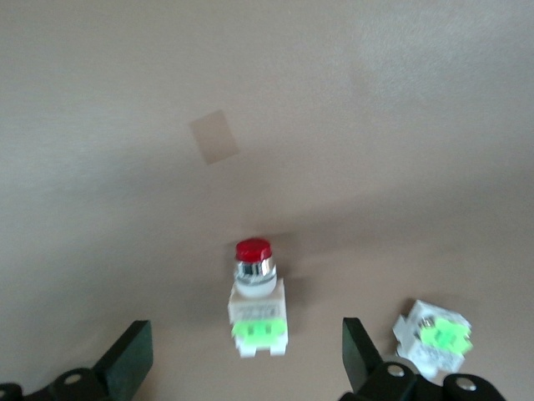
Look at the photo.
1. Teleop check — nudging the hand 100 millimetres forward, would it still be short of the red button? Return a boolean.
false
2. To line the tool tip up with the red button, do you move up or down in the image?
up
